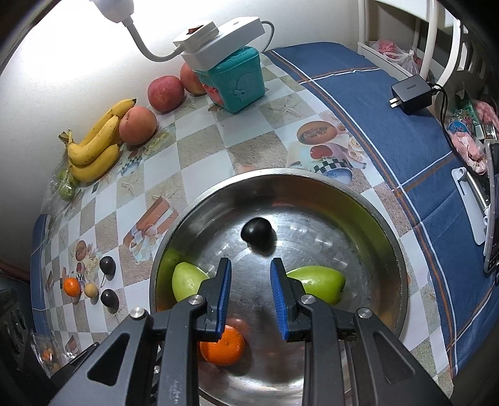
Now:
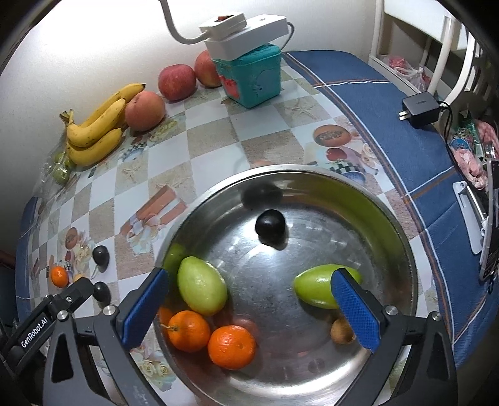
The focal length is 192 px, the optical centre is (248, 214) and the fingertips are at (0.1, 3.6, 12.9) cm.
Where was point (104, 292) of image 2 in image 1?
[113, 299]
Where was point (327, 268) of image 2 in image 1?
[306, 270]
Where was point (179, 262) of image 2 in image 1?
[173, 268]
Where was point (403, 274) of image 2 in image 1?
[391, 272]
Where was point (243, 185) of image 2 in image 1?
[226, 192]
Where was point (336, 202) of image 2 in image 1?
[319, 202]
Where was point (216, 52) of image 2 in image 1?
[193, 64]
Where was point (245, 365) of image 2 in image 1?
[234, 361]
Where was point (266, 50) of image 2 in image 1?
[242, 53]
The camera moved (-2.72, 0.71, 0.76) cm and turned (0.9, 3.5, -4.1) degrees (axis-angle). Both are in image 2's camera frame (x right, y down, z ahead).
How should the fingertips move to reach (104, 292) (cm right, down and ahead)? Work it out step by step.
Match in image 1: (113, 299)
Lens distortion: too large to triangulate
Depth by eye ≈ 17.2 cm
Right of the camera ≈ -17.7 cm
Down from the camera ≈ 9.6 cm
From the fingertips = (right, down, depth) - fingertips = (-17.7, 9.6, 17.2) - (0.1, 3.6, 12.9) = (-17.8, 6.0, 4.3) cm
Between the fingers? no
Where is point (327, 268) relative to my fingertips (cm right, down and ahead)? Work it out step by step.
Match in image 1: (306, 270)
Lens distortion: too large to triangulate
Depth by eye ≈ 13.5 cm
Right of the camera ≈ 6.1 cm
Down from the camera ≈ 4.2 cm
From the fingertips = (right, down, depth) - fingertips = (6.1, 4.2, 13.5) - (0.1, 3.6, 12.9) = (6.0, 0.6, 0.6) cm
Between the fingers? no
